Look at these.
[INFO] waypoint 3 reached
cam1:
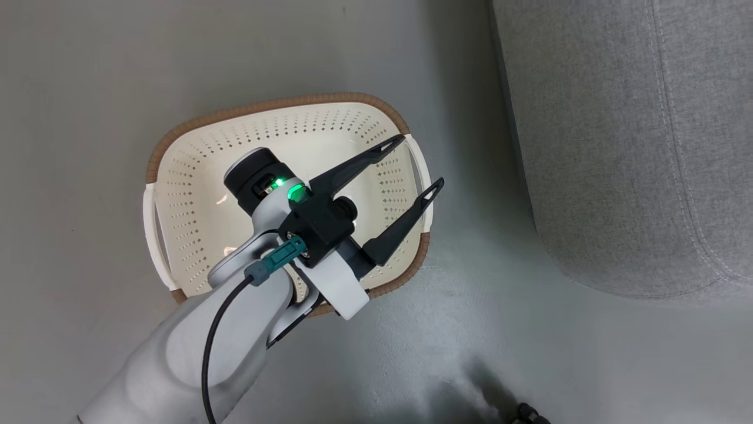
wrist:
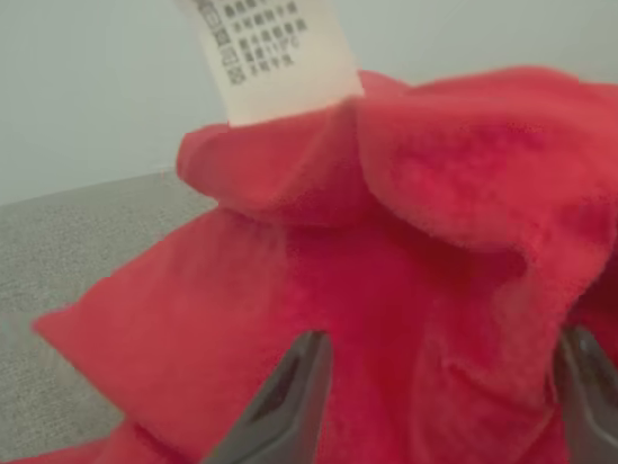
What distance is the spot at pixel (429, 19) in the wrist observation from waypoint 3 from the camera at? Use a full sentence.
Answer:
Seen from the camera, the spot at pixel (429, 19) in the wrist observation from waypoint 3 lies at a depth of 56.8 centimeters.
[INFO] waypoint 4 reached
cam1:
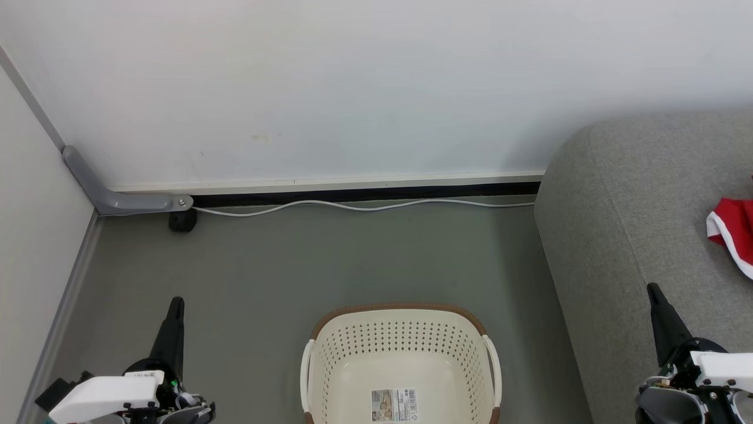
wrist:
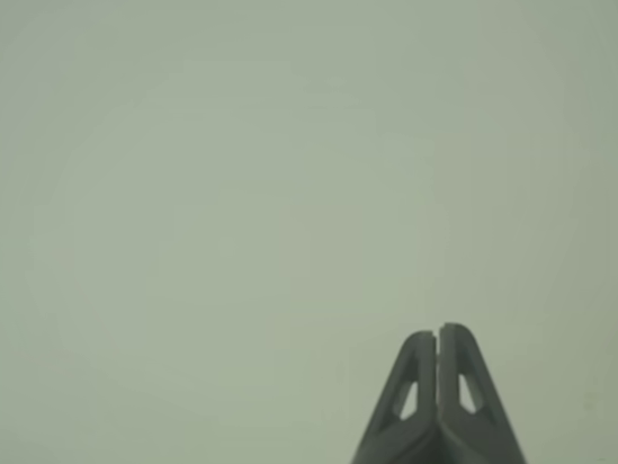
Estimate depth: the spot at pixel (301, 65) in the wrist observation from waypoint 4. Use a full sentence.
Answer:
From the lens, the spot at pixel (301, 65) in the wrist observation from waypoint 4 is about 61.7 centimeters away.
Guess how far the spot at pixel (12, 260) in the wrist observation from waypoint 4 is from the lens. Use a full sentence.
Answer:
The picture puts the spot at pixel (12, 260) in the wrist observation from waypoint 4 at a depth of 74.5 centimeters.
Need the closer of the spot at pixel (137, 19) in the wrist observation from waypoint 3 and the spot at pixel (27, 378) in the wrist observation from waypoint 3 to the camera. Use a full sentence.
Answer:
Checking the spot at pixel (137, 19) in the wrist observation from waypoint 3 against the spot at pixel (27, 378) in the wrist observation from waypoint 3, the one with less depth is the spot at pixel (27, 378) in the wrist observation from waypoint 3.
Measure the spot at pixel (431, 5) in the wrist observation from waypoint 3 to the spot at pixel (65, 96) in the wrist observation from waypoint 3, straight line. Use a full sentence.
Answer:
A straight line from the spot at pixel (431, 5) in the wrist observation from waypoint 3 to the spot at pixel (65, 96) in the wrist observation from waypoint 3 would be 33.4 centimeters long.
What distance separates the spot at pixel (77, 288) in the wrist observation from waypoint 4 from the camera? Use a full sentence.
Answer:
From the lens, the spot at pixel (77, 288) in the wrist observation from waypoint 4 is about 75.3 centimeters away.
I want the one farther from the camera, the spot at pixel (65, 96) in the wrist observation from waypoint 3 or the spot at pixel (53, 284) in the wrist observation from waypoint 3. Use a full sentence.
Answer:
Of the spot at pixel (65, 96) in the wrist observation from waypoint 3 and the spot at pixel (53, 284) in the wrist observation from waypoint 3, the camera is farther from the spot at pixel (65, 96) in the wrist observation from waypoint 3.
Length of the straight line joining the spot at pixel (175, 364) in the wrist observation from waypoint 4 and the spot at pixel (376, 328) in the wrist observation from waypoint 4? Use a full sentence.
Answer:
A straight line from the spot at pixel (175, 364) in the wrist observation from waypoint 4 to the spot at pixel (376, 328) in the wrist observation from waypoint 4 would be 27.6 centimeters long.
